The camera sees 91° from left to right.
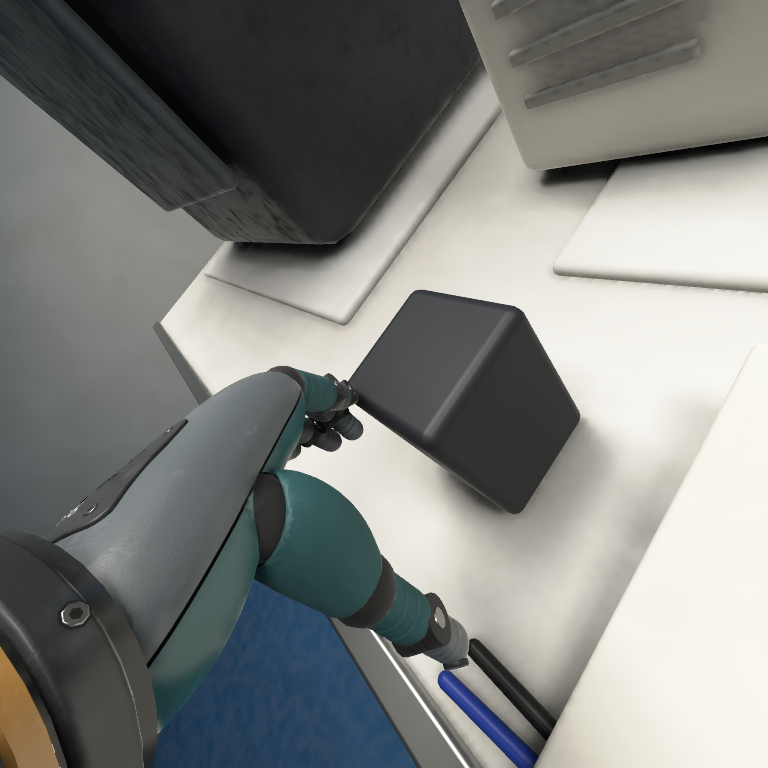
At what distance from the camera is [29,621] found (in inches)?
1.90

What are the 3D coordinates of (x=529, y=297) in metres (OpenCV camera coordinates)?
(0.140, -0.083, 0.360)

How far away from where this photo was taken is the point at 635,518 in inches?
8.81

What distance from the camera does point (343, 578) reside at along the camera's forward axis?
10.0 cm

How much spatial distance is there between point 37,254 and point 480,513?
236.3 cm

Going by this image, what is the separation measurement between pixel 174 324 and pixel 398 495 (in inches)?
42.96

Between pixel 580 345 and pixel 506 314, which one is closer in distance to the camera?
pixel 506 314

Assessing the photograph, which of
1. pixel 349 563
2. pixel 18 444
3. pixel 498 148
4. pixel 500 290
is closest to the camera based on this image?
pixel 349 563

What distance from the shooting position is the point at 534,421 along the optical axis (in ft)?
0.752

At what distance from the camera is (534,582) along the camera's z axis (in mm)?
238

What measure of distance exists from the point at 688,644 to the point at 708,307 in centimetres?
21.3

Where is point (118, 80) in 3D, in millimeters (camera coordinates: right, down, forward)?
(-310, -354, 437)

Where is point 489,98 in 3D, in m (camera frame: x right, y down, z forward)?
(0.168, -0.456, 0.598)

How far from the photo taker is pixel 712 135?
11.48 inches

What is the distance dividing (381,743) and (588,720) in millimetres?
1179

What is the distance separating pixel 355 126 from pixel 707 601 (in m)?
0.645

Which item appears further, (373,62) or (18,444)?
(18,444)

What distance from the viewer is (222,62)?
1.457 ft

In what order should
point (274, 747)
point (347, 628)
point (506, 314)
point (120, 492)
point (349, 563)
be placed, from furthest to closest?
point (274, 747) → point (347, 628) → point (506, 314) → point (349, 563) → point (120, 492)

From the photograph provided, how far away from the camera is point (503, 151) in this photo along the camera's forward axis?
52.1cm

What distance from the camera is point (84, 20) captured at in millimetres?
432

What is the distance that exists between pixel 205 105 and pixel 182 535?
1.884 ft

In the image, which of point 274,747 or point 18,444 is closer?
point 274,747
